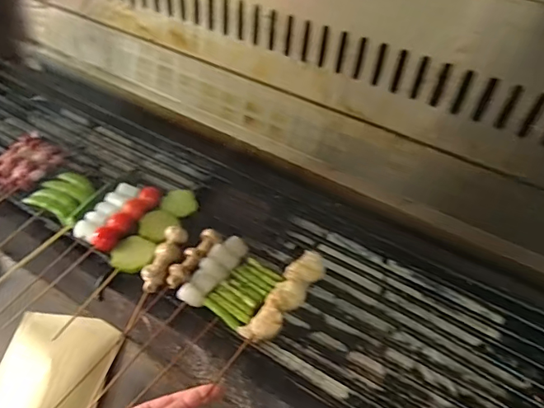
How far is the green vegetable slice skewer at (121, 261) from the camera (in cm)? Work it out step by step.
Opposite edges: (190, 191), (52, 340)
Physical span ≈ 22.4 cm
Span in pixels = √((190 − 52)² + (340 − 191)²) = 203 px
Focal length ≈ 480 px
Depth = focal length × physical span / span in pixels = 480 × 22.4 / 203 = 53.0 cm
